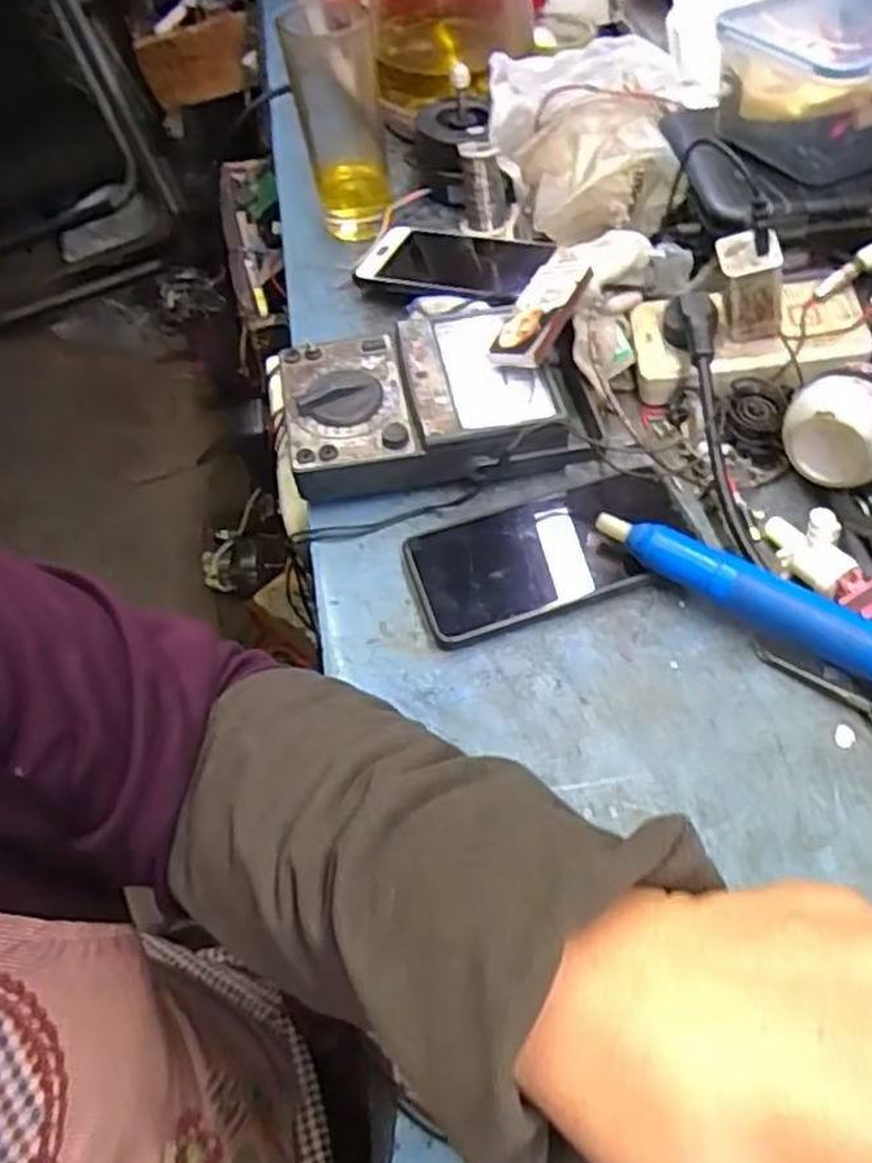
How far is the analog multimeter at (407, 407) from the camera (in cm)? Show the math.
Edges: (284, 424), (561, 378)
Physical size ≈ 17.7 cm
Apparent size = √((561 - 284)² + (424 - 378)²) = 281 px
Focal length ≈ 810 px
Depth = focal length · physical size / apparent size = 810 · 17.7 / 281 = 51.0 cm
